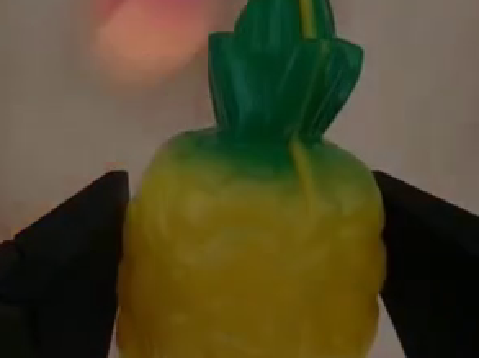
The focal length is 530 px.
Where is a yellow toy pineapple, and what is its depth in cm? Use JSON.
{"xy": [254, 259], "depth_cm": 8.0}
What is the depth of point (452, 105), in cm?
26.5
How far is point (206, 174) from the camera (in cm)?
8.4
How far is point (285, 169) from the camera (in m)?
0.083
